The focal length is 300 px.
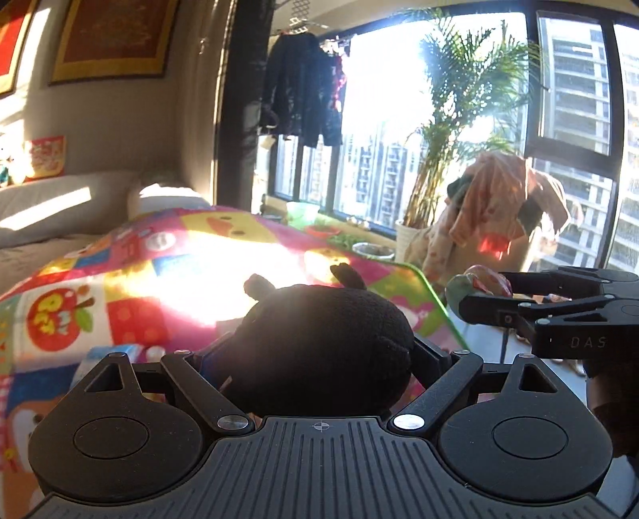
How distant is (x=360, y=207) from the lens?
3.036 metres

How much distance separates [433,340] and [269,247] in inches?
15.64

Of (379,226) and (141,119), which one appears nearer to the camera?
(141,119)

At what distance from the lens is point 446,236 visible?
1.070 metres

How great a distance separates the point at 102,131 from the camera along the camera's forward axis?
3.680ft

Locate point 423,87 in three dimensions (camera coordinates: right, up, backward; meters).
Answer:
(0.799, 1.361, -1.919)

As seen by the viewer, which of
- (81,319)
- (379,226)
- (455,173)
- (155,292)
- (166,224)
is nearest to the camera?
(81,319)

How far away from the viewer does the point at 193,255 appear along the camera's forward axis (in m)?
0.563

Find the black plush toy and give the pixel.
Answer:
(323,351)

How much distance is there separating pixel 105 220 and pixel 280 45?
60.11 inches

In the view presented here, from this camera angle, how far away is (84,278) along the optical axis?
427 mm

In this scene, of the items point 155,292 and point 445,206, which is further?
point 445,206

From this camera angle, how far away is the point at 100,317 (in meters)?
0.386

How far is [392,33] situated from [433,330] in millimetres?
2880

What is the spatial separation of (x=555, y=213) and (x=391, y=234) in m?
1.849

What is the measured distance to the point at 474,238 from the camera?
90.1 centimetres

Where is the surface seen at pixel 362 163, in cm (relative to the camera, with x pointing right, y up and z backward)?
(42.0, 101.0, -288.8)

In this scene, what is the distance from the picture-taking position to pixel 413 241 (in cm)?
134.7
